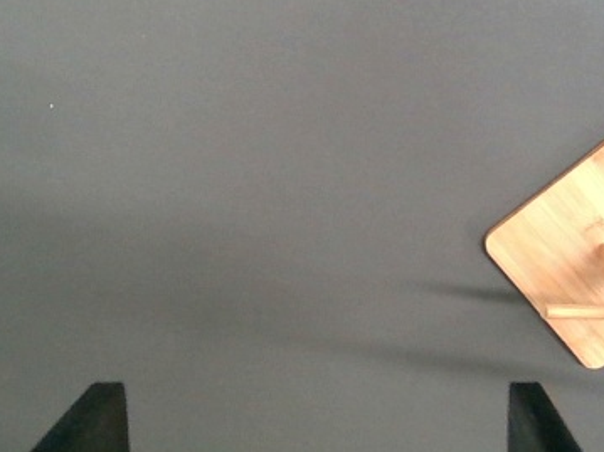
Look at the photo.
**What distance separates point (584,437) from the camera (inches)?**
24.0 in

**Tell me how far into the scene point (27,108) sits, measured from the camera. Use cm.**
62.8 cm

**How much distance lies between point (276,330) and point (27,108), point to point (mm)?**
317 mm

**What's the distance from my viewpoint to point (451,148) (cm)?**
56.7 cm

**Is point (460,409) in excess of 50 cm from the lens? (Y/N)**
Y

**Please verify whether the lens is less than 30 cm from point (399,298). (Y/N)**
N

